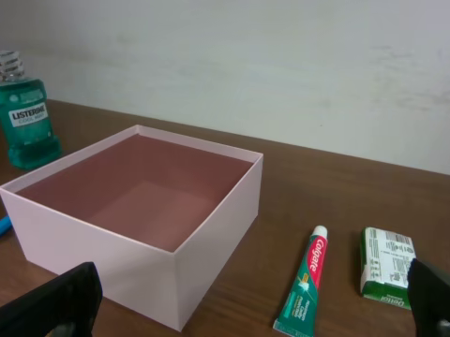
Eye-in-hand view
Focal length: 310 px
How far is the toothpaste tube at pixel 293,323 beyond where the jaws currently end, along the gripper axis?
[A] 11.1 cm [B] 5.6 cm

[A] 11.1 cm

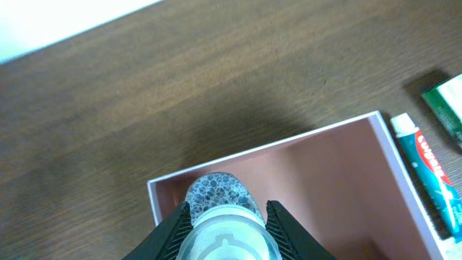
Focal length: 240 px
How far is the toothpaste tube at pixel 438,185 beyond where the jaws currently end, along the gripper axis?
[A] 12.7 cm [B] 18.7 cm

[A] 12.7 cm

